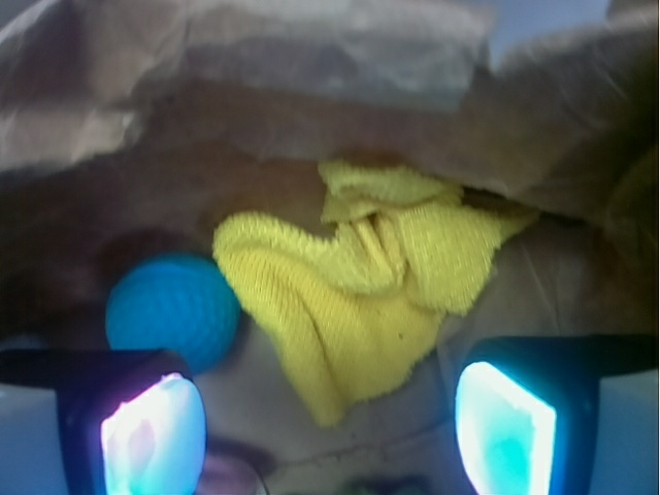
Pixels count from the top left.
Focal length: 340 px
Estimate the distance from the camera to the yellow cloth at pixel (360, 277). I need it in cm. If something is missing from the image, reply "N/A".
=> 10.1 centimetres.
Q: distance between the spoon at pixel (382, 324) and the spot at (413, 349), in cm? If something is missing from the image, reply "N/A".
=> N/A
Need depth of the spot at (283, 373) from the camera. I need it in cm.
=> 12.2 centimetres.
